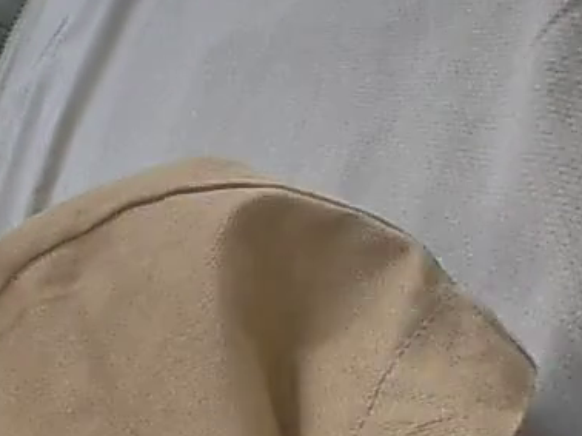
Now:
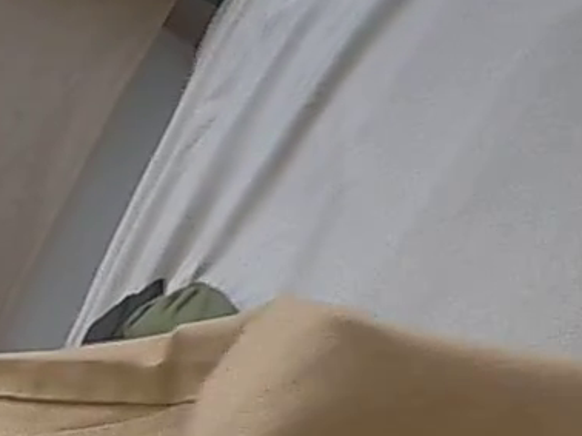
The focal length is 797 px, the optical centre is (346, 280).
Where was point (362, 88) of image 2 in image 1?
[81, 152]
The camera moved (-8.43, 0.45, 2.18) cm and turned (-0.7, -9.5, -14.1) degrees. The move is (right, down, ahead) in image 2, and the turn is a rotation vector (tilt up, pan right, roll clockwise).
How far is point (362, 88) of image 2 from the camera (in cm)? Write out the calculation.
Same point in image 1: (81, 152)
Lens distortion: too large to triangulate
Depth by eye: about 58.2 cm
